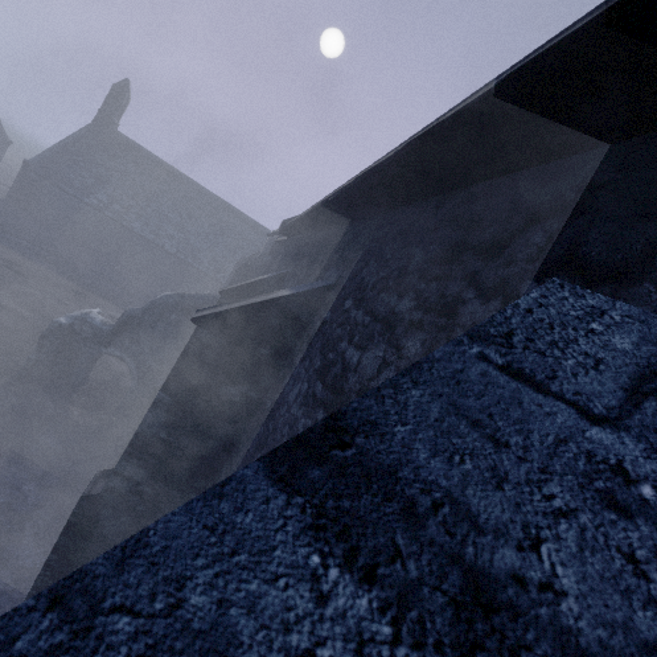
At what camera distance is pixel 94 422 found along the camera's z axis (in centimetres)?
1067

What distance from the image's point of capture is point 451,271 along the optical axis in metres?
2.53

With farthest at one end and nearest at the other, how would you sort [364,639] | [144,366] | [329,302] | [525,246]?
[144,366], [329,302], [525,246], [364,639]

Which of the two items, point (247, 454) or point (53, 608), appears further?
point (247, 454)

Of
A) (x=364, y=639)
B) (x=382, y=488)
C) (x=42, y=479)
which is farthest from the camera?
(x=42, y=479)

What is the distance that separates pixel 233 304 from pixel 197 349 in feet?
2.23

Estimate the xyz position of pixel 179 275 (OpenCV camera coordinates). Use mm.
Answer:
(-12186, -4212, 34364)

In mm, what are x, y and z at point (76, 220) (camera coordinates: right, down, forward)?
(-19238, -8159, 32182)

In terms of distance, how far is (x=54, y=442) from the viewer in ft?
29.7

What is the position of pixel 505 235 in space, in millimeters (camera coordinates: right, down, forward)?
(902, -466, 2222)

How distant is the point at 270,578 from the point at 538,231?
1964mm

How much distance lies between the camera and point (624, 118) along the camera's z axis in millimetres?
1684

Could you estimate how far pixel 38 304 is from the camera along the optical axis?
15935 millimetres

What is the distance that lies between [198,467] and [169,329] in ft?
26.0

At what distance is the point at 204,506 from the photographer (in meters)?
0.56

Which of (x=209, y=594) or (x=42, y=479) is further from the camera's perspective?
(x=42, y=479)

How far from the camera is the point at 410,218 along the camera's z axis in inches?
147

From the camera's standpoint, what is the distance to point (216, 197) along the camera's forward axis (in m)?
39.9

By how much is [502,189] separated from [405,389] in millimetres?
2167

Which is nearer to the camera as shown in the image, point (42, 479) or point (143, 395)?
point (42, 479)

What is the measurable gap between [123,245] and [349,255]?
33.0 metres

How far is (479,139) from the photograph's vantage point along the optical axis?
2297 millimetres

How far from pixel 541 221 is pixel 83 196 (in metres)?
37.1
